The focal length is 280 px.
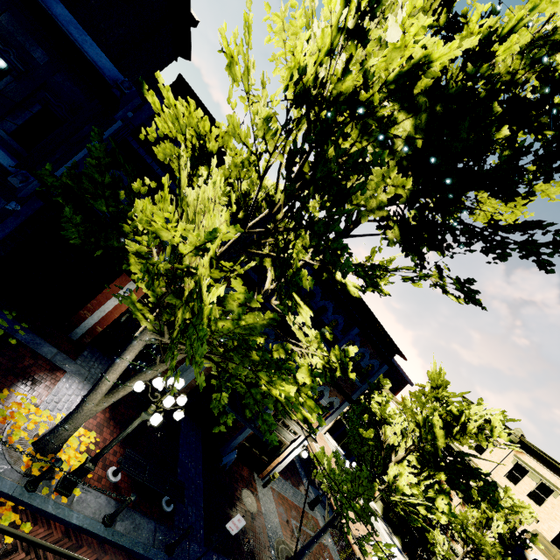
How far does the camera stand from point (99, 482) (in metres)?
7.45

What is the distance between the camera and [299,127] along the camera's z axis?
209 inches

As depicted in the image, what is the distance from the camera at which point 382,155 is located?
305cm

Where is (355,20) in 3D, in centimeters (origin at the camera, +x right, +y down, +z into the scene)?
(97, -333, 360)

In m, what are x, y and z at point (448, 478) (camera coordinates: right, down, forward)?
(6.15, 7.24, 10.23)

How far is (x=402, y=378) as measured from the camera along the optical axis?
49375mm

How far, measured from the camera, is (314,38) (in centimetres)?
434

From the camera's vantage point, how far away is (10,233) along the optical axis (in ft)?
31.1

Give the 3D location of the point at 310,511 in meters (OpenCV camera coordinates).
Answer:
(1.74, 13.34, 16.14)

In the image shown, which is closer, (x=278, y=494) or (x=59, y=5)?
(x=59, y=5)

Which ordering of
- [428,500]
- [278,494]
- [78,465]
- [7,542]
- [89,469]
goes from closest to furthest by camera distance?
1. [7,542]
2. [89,469]
3. [78,465]
4. [428,500]
5. [278,494]

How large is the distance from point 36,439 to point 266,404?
6040 millimetres

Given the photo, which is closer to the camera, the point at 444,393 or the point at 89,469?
the point at 89,469

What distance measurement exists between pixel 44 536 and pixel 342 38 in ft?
34.7

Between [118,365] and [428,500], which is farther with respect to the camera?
[428,500]

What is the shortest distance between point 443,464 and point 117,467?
11.1m

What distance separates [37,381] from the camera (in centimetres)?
814

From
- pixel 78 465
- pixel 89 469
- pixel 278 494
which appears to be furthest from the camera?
pixel 278 494

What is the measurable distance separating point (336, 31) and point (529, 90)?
20.4 ft

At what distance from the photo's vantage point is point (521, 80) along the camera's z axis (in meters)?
6.07

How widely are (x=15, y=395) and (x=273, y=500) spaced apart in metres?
12.1

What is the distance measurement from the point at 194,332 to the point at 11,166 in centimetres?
753

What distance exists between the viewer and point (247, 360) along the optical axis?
6.20 m
